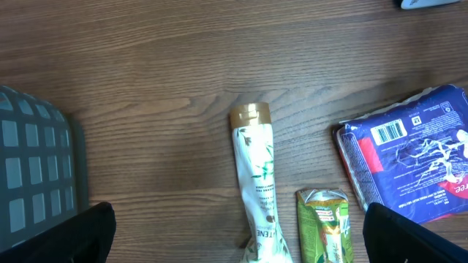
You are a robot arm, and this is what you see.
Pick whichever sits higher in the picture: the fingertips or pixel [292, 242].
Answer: the fingertips
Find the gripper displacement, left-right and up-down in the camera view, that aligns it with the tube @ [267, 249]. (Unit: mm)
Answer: 35mm right; 147mm down
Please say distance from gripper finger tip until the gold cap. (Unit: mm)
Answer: 182mm
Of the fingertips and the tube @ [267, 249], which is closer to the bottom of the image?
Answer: the tube @ [267, 249]
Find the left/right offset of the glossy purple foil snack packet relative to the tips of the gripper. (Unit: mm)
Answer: 173mm right
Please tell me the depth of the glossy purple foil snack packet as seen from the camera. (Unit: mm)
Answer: 243mm
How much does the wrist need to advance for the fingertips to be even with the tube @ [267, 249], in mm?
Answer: 98mm
